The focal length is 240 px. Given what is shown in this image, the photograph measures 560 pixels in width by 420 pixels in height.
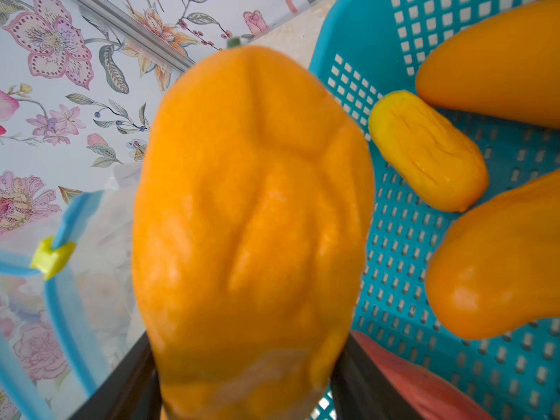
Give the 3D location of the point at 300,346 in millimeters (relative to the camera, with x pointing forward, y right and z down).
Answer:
(71, 5, 37)

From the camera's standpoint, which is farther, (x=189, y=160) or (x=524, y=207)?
(x=524, y=207)

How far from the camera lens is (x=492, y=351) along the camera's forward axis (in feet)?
0.631

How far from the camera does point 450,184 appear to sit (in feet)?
0.586

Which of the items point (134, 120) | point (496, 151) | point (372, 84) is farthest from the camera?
point (134, 120)

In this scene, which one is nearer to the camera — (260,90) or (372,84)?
(260,90)

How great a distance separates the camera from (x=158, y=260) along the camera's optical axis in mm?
55

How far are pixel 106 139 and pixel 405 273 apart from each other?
66.6cm

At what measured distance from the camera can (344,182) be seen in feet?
0.226

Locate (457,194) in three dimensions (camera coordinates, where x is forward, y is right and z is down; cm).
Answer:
(17.7, 12.0, -1.0)

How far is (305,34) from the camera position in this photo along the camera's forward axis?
37.3cm

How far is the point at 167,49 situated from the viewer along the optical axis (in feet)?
1.922

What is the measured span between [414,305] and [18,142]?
71.9cm

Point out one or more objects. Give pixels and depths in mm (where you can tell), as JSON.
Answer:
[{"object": "yellow zipper slider", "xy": [53, 256]}, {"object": "orange mango", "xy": [252, 217], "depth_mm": 59}]

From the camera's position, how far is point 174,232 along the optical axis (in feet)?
0.177

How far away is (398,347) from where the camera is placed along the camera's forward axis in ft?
0.739

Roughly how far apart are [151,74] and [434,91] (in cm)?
66.8

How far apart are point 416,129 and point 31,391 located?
0.323 metres
